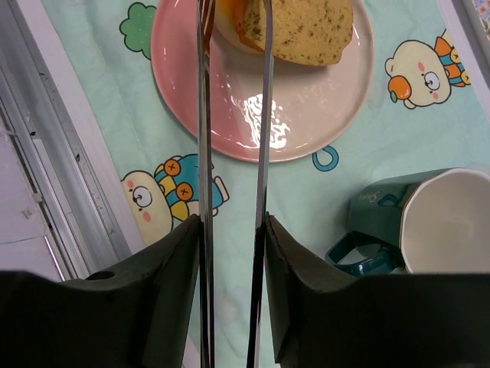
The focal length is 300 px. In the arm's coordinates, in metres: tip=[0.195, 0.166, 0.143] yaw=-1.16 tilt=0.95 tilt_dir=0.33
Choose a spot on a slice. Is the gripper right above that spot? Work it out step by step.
Slice: at (306, 31)
Spot straight below the gripper: (223, 214)
Gap right in the picture ≈ 0.063 m
Gap up in the picture ≈ 0.148 m
Picture right, in the arm's axes = (cos(yaw), sin(yaw)) = (cos(-1.16), sin(-1.16)) = (0.399, -0.917)
Picture up, in the arm's axes = (-sin(yaw), cos(yaw)) = (0.917, 0.399)
Move = gap right × picture right + gap up × picture up = 0.063 × (0.399, -0.917) + 0.148 × (0.917, 0.399) = (0.161, 0.001) m
New position = tip + move = (0.195, 0.166) + (0.161, 0.001) = (0.356, 0.167) m
Length of the move = √(0.161² + 0.001²) = 0.161 m
Lined up (within 0.02 m)? 0.161 ≥ 0.02, so no
